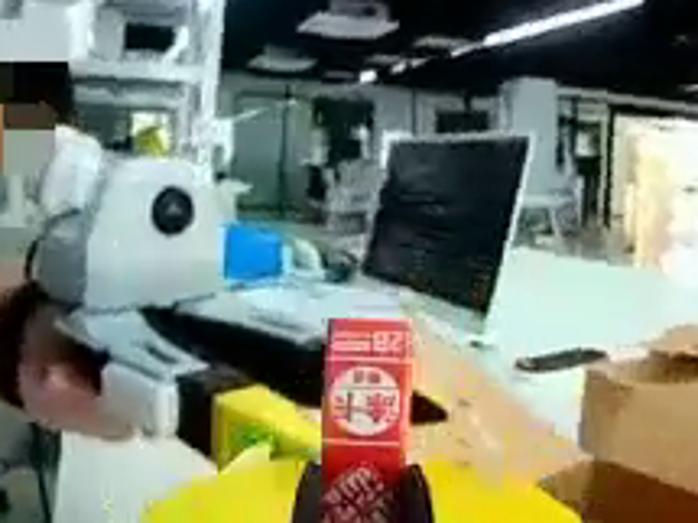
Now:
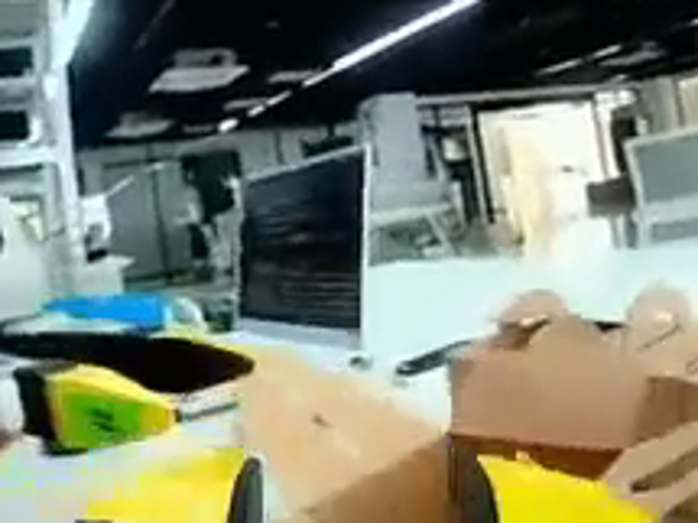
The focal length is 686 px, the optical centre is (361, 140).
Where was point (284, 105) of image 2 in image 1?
[426, 68]
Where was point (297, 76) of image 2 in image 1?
[446, 43]
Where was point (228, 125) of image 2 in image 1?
[369, 76]
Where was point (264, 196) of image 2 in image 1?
[407, 161]
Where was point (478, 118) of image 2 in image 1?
[615, 120]
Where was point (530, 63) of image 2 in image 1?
[678, 77]
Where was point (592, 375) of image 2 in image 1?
out of view
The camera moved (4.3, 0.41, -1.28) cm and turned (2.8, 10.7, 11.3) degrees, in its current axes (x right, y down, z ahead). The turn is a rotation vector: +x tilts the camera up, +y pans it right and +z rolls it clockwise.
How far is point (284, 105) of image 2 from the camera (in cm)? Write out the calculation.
Match in image 1: (426, 68)
Lens distortion: small
Corrected for the turn = (426, 68) rotated by (-2.8, -10.7, -11.3) degrees = (286, 103)
Shift in x = 286 - 284 = 2 px, too small to triangulate
Depth by eye: about 594.8 cm
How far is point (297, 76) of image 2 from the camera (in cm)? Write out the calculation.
Match in image 1: (446, 43)
Lens distortion: small
Corrected for the turn = (446, 43) rotated by (-2.8, -10.7, -11.3) degrees = (301, 75)
Shift in x = 301 - 297 = 4 px, too small to triangulate
Depth by eye: about 568.1 cm
